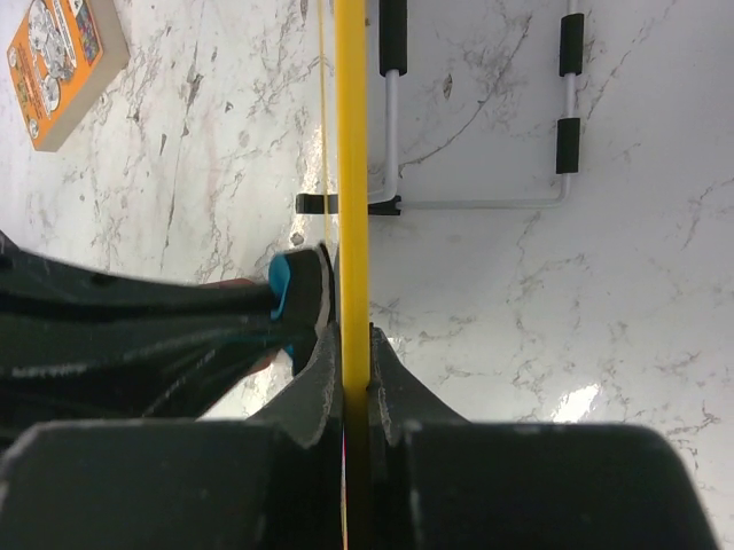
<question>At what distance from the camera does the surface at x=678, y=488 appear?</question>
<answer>Somewhere near 32 mm.</answer>
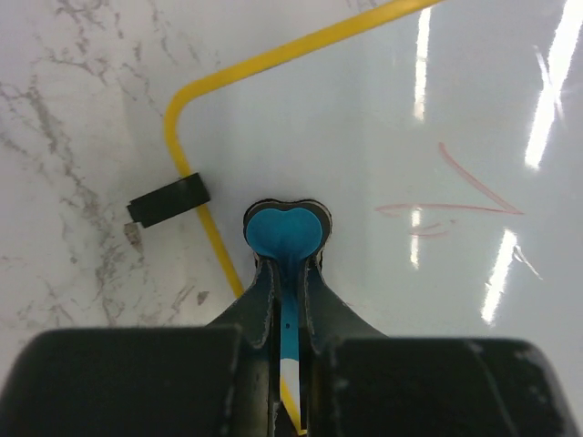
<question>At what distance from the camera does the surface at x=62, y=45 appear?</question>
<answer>Somewhere near 156 mm.</answer>
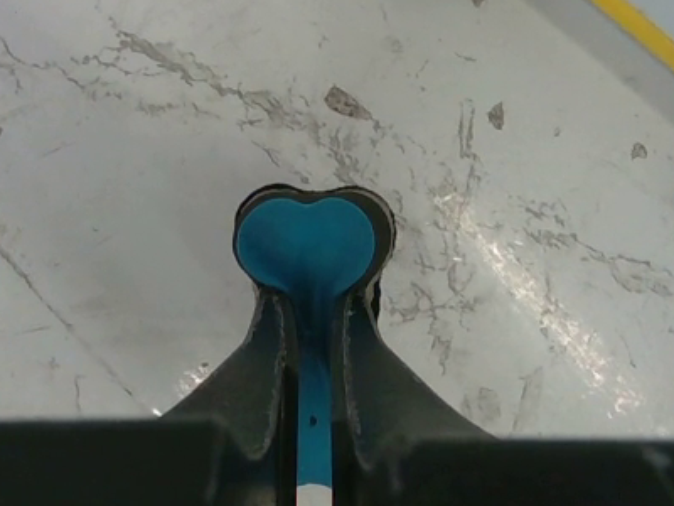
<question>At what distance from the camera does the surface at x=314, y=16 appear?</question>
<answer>Somewhere near 204 mm.</answer>
